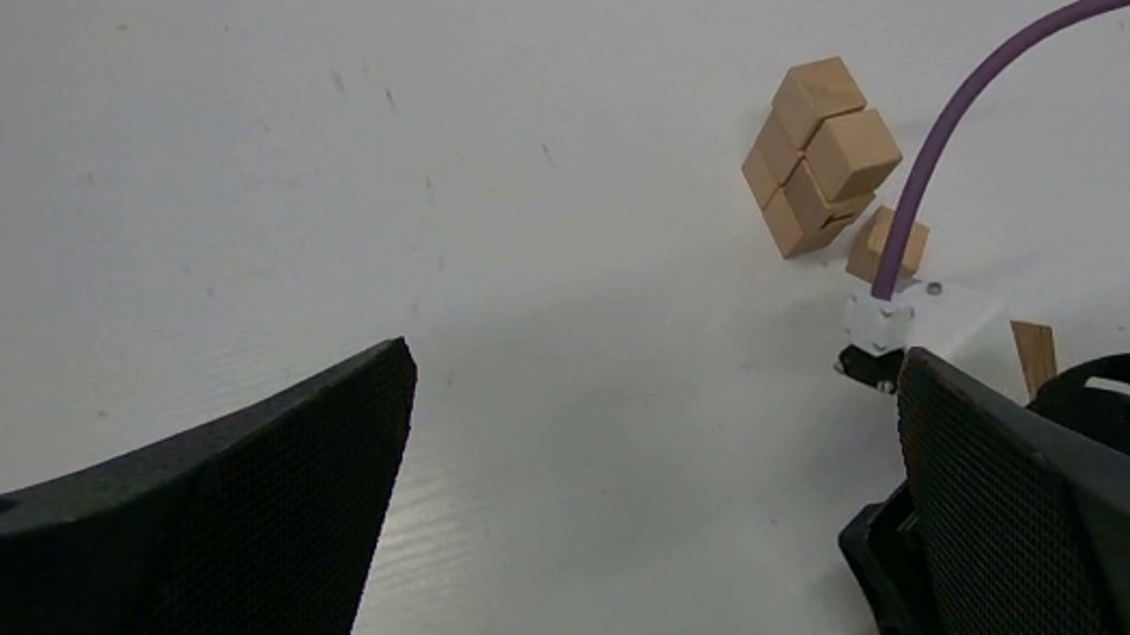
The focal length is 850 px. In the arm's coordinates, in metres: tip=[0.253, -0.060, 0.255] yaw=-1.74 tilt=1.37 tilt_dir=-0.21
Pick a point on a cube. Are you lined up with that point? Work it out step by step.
Cube: pixel (812, 209)
Where the gripper would land if lowered vertically: (546, 557)
Offset right in the picture ≈ 0.113 m
Offset up in the picture ≈ 0.164 m
Picture right, in the arm's axes = (cos(yaw), sin(yaw)) = (cos(-1.74), sin(-1.74)) = (-0.168, -0.986)
Picture up, in the arm's axes = (-sin(yaw), cos(yaw)) = (0.986, -0.168)
Move = offset right × picture right + offset up × picture up = 0.113 × (-0.168, -0.986) + 0.164 × (0.986, -0.168) = (0.143, -0.139) m
Target = tip + move = (0.253, -0.060) + (0.143, -0.139) = (0.396, -0.199) m
Length of the move = √(0.143² + (-0.139)²) = 0.199 m
Lined up (within 0.02 m)? 0.199 ≥ 0.02, so no
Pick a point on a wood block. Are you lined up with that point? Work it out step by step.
Wood block: pixel (818, 91)
Where the gripper would land if lowered vertically: (546, 557)
Offset right in the picture ≈ 0.102 m
Offset up in the picture ≈ 0.202 m
Picture right, in the arm's axes = (cos(yaw), sin(yaw)) = (cos(-1.74), sin(-1.74)) = (-0.168, -0.986)
Picture up, in the arm's axes = (-sin(yaw), cos(yaw)) = (0.986, -0.168)
Move = offset right × picture right + offset up × picture up = 0.102 × (-0.168, -0.986) + 0.202 × (0.986, -0.168) = (0.182, -0.135) m
Target = tip + move = (0.253, -0.060) + (0.182, -0.135) = (0.435, -0.195) m
Length of the move = √(0.182² + (-0.135)²) = 0.227 m
Lined up (within 0.02 m)? 0.227 ≥ 0.02, so no
